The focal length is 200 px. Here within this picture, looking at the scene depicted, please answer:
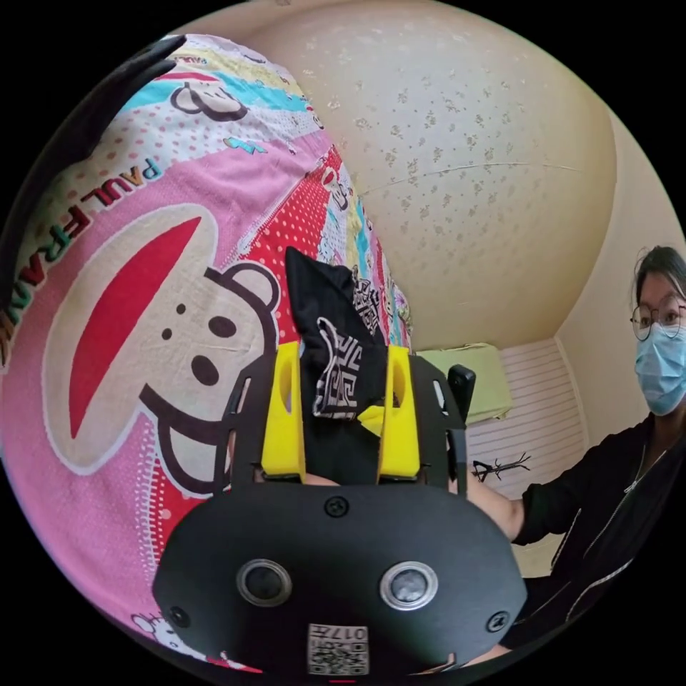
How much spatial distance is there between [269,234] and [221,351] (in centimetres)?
17.9

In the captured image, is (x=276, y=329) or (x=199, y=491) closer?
(x=199, y=491)

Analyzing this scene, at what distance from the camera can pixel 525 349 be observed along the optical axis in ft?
7.874

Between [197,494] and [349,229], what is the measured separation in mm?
786

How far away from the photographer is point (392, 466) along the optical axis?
63 mm

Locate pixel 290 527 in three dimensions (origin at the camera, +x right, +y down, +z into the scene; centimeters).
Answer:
(-1.5, 4.7, 4.0)

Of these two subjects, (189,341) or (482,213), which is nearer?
(189,341)

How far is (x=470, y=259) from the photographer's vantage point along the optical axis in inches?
53.57

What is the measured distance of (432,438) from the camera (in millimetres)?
71

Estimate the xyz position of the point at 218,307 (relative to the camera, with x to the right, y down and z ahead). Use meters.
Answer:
(-0.116, -0.039, 0.160)

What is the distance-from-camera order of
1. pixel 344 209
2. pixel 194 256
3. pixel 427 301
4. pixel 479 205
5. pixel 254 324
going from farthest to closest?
pixel 427 301 > pixel 479 205 > pixel 344 209 > pixel 254 324 > pixel 194 256

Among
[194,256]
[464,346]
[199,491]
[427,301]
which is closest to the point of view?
[199,491]

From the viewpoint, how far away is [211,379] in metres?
0.145

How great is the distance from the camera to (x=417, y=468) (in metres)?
0.061

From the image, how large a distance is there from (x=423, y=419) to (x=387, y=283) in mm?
1300

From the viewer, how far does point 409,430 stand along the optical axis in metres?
0.074

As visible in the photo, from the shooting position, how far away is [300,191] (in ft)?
1.132

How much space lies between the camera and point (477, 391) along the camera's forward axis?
2149mm

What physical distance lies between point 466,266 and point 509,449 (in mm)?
2420

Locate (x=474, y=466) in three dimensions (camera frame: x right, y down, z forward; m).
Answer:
(1.599, 1.450, 1.977)

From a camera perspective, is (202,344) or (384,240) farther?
(384,240)

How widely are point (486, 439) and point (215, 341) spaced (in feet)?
10.119

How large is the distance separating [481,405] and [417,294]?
1600 mm
